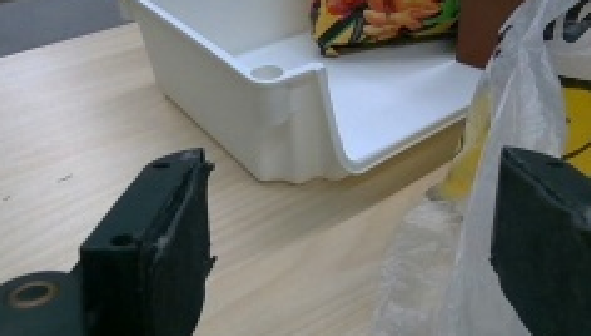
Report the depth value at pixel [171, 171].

Looks like 9.1 cm.

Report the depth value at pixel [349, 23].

40.2 cm or so.

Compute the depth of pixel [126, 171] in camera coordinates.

Depth: 33.0 cm.

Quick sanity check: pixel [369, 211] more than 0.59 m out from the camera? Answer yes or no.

No.

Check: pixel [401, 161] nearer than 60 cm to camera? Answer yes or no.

Yes.

